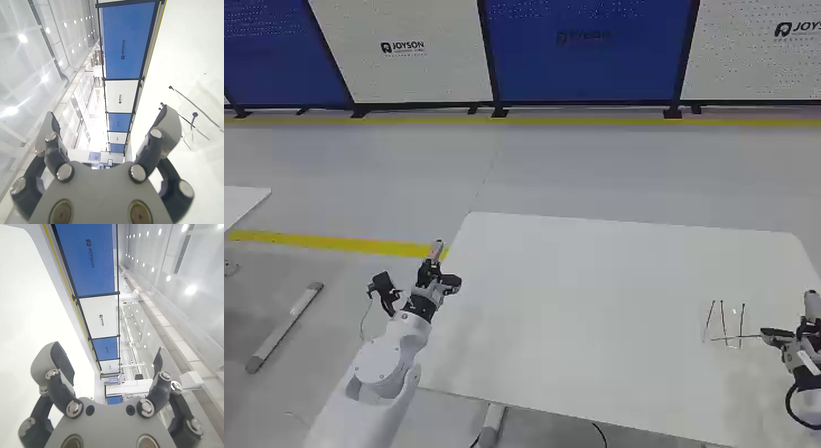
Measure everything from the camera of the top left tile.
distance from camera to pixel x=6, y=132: 2.64 metres
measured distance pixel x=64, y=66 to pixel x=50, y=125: 5.25 metres
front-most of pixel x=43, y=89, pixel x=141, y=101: Pixel x=141, y=101
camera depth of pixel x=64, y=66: 4.32 metres
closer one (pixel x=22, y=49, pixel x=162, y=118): Pixel x=162, y=118
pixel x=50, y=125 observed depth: 0.10 metres
